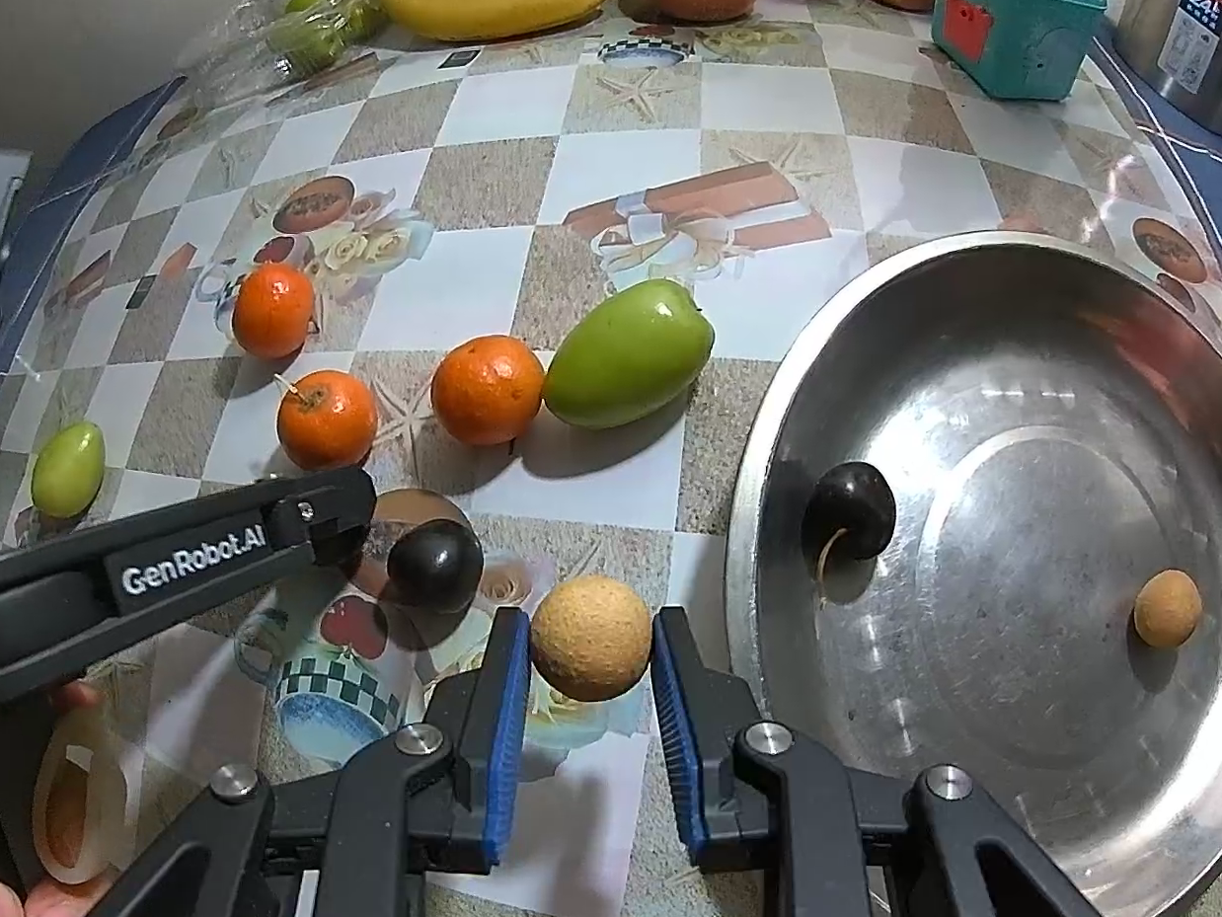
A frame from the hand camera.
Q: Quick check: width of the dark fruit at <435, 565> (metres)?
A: 0.029 m
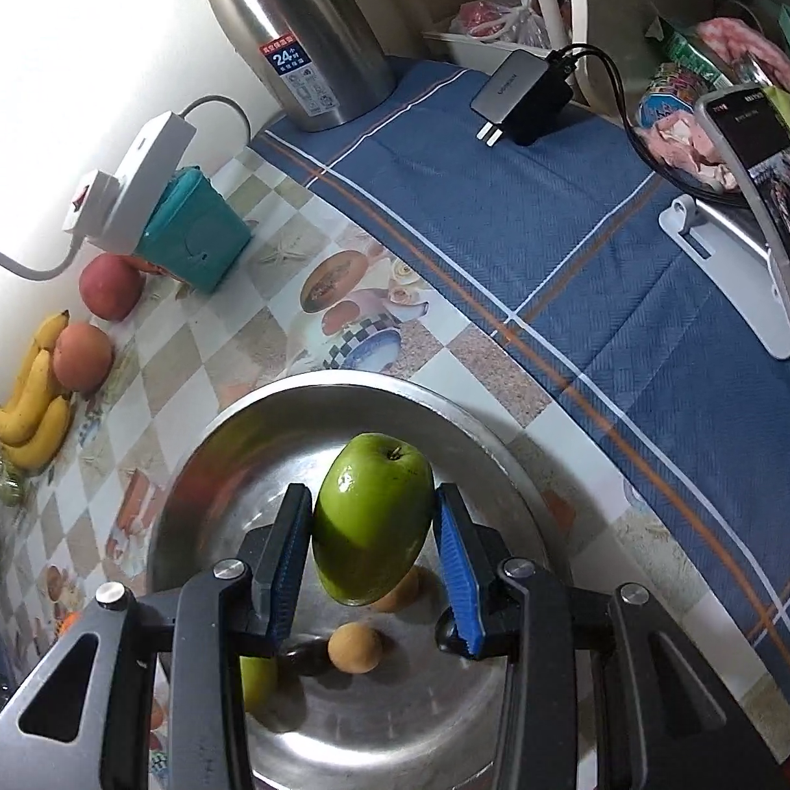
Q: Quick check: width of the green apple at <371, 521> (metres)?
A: 0.033 m
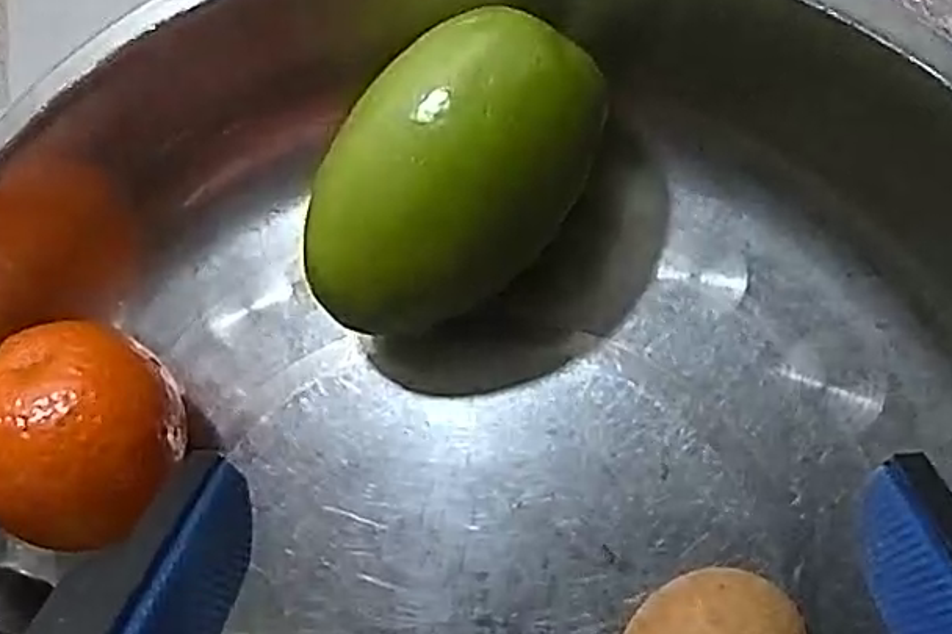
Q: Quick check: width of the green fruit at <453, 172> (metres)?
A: 0.036 m
